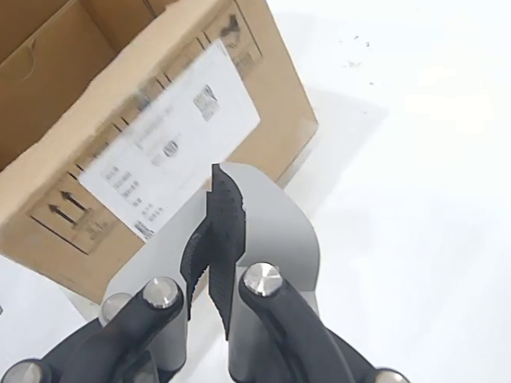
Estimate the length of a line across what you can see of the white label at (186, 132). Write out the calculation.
True span: about 12.6 cm
Opposite edges: (110, 210), (240, 79)
Span in pixels = sqrt((240 - 110)^2 + (210 - 79)^2) = 185 px
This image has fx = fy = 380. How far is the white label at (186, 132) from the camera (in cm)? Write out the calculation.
Depth = focal length * true span / span in pixels = 380 * 12.6 / 185 = 25.9 cm
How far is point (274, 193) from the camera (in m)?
0.108
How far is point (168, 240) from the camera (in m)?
0.107
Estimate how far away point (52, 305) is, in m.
1.162
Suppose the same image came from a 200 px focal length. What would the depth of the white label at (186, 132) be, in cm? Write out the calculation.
Depth = focal length * true span / span in pixels = 200 * 12.6 / 185 = 13.6 cm
